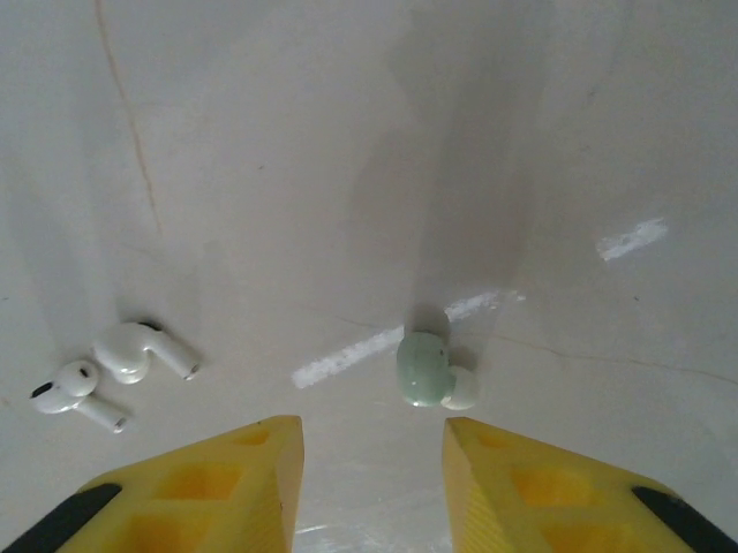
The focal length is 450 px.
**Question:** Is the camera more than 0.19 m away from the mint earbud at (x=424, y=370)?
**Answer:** No

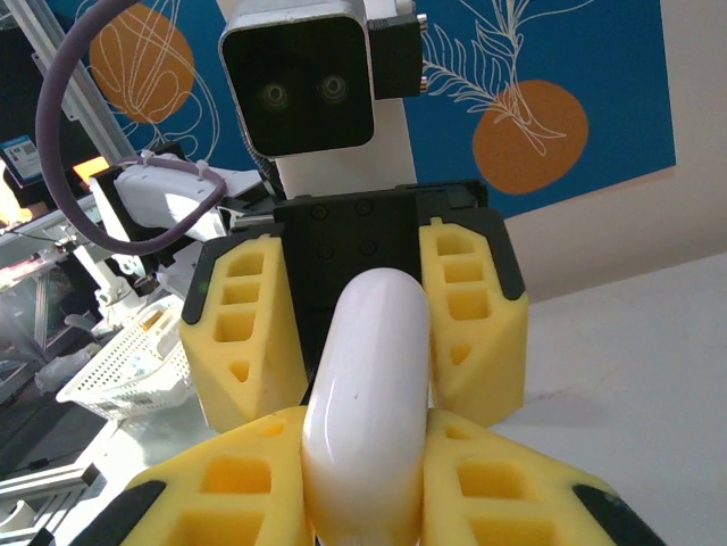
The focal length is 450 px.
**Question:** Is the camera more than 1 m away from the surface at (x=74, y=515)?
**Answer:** No

